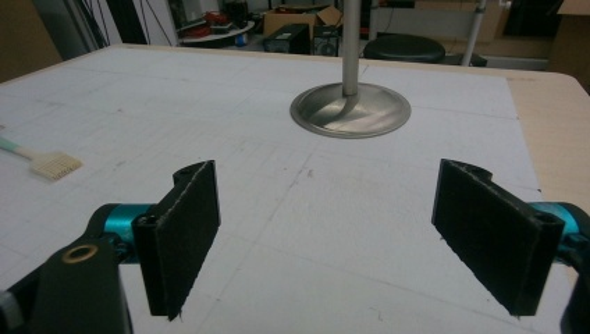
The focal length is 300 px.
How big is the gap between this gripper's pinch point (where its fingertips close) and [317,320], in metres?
0.103

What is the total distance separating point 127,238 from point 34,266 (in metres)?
0.217

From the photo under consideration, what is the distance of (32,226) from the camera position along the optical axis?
0.821 ft

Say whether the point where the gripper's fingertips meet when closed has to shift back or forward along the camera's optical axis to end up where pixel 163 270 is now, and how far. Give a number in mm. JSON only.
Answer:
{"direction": "back", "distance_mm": 46}

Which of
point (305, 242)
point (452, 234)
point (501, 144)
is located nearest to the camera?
point (452, 234)

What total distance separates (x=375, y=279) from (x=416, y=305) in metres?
0.028

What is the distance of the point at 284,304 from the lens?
0.600 feet

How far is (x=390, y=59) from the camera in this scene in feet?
3.732

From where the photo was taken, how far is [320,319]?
0.174 meters

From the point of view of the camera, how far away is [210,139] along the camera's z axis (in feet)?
1.118

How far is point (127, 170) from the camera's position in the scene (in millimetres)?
304

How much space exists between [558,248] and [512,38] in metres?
2.703

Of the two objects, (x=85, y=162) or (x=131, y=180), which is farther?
(x=85, y=162)

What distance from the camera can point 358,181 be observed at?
267 mm

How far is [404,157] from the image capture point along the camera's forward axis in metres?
0.290

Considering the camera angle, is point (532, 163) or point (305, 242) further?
point (532, 163)

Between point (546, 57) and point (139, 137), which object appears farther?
point (546, 57)

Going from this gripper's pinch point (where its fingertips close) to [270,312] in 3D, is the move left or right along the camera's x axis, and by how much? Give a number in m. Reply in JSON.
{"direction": "left", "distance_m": 0.023}

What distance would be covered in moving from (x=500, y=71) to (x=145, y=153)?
494mm

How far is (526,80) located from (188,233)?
52.8 centimetres

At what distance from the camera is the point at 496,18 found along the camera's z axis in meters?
2.080

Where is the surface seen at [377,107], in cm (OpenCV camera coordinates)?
(9.8, -6.9, 35.6)

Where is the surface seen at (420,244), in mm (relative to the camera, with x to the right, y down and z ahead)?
(88, 54, 211)

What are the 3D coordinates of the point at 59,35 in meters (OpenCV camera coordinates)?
(-1.632, -0.907, 2.078)

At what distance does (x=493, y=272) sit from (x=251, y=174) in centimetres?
22.8

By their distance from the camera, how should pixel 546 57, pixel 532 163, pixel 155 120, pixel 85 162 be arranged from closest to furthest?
pixel 532 163 < pixel 85 162 < pixel 155 120 < pixel 546 57

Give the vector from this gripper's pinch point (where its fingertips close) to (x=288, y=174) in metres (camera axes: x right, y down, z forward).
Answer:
(-0.014, 0.001, 0.170)
